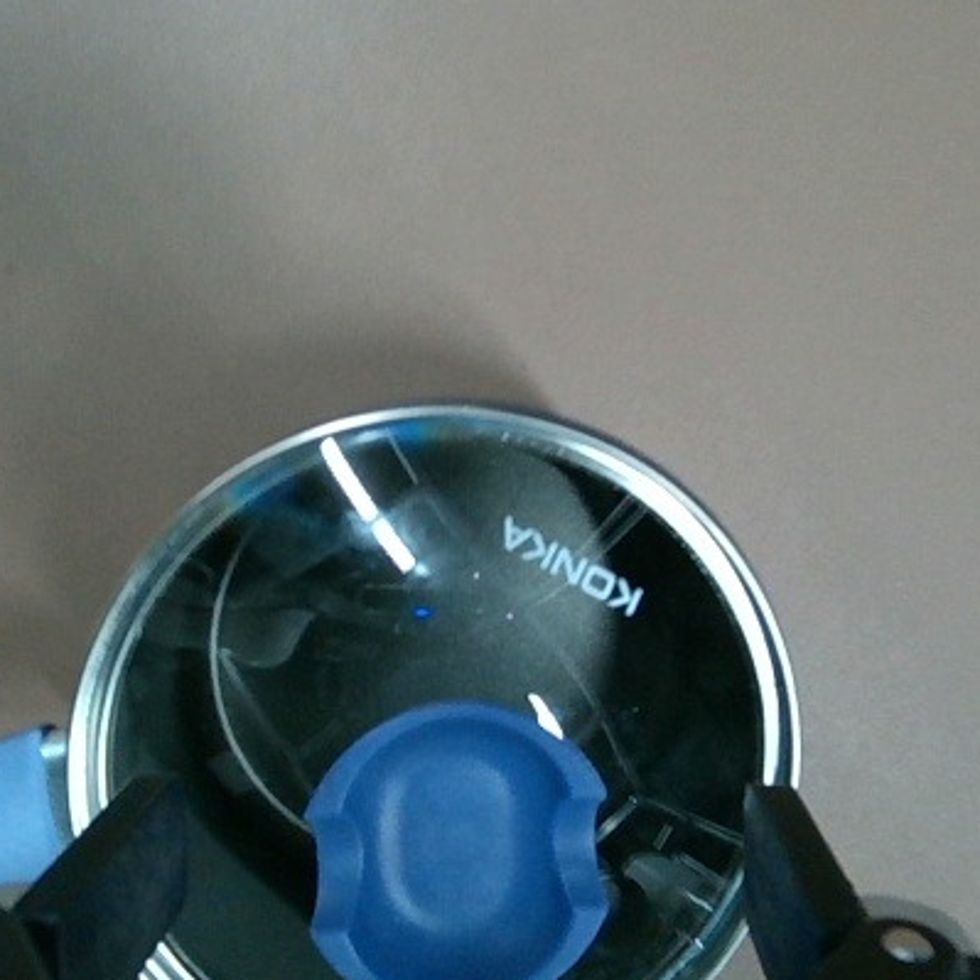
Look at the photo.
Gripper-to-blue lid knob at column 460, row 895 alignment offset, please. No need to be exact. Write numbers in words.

zero centimetres left and two centimetres down

